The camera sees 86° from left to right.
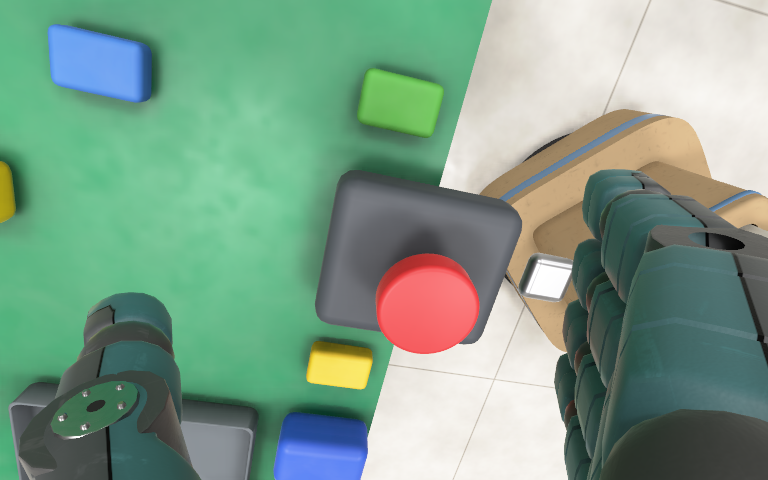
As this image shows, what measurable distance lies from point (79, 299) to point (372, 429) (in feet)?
4.209

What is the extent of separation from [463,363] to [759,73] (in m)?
1.140

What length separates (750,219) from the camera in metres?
0.697

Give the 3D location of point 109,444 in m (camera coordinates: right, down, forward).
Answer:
(-0.061, 0.045, 0.091)

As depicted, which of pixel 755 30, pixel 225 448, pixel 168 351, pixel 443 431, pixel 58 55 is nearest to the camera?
pixel 168 351

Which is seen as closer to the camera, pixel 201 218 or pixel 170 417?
pixel 170 417

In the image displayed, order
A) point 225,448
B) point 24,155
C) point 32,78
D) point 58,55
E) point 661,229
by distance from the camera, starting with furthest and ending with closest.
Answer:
1. point 225,448
2. point 24,155
3. point 32,78
4. point 58,55
5. point 661,229

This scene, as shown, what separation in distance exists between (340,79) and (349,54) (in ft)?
0.062

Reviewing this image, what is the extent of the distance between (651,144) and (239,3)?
938 mm

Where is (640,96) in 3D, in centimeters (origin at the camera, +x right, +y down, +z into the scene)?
(66.4, -37.1, 107.2)

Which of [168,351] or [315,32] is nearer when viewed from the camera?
[168,351]

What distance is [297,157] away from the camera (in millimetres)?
335

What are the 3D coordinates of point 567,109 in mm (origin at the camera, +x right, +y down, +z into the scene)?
(475, -338, 1073)

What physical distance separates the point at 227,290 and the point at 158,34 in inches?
8.27

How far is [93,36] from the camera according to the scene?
275 mm

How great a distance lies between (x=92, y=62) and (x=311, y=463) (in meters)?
0.379

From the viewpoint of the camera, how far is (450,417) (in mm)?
1472

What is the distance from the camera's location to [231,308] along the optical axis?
38.5 centimetres

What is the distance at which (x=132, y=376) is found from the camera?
0.374 ft

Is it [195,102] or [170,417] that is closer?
[170,417]

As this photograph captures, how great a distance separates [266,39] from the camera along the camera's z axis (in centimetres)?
30.0

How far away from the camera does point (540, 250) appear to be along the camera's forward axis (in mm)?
979

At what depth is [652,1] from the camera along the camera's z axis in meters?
0.986
